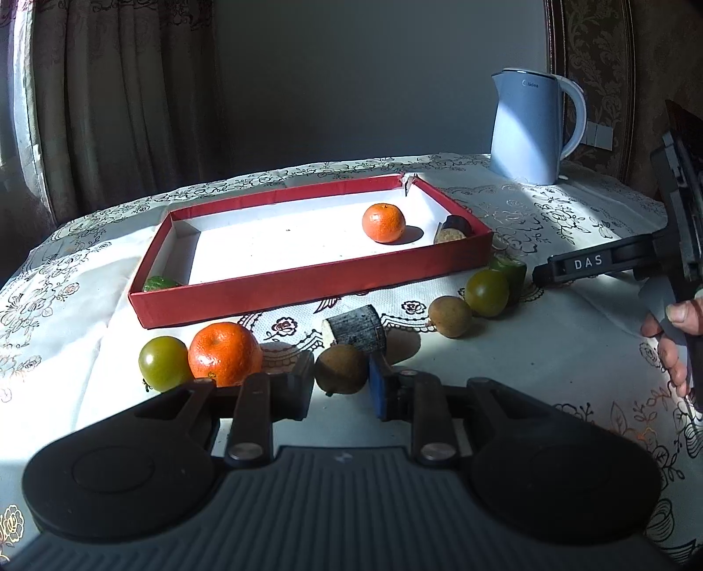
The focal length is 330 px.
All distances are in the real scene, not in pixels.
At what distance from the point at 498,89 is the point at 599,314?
1.723ft

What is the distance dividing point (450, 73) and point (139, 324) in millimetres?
1368

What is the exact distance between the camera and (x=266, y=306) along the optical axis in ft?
0.800

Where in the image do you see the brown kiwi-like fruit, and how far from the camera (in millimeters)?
(340,368), 144 millimeters

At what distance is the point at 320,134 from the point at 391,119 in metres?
0.293

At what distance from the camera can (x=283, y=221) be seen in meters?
0.381

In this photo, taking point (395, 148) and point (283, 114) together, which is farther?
point (395, 148)

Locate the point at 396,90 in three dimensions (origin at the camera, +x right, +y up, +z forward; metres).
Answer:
(0.215, 0.752, 1.141)

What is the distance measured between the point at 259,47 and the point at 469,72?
2.791 ft

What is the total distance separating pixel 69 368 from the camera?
7.26 inches

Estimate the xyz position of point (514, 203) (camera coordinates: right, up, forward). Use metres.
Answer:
(0.261, 0.115, 0.442)

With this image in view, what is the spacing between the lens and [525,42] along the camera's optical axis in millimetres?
809

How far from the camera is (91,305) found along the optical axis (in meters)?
0.253

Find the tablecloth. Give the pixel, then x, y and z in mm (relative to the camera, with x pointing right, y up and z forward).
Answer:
(505, 364), at (105, -56, 189)

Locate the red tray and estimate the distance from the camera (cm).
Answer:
[307, 281], 24.0 cm

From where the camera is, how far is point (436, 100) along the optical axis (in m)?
1.160

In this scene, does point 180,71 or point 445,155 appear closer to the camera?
point 445,155

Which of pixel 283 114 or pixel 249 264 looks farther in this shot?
pixel 283 114

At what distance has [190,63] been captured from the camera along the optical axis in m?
0.879

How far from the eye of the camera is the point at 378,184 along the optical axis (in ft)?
1.371
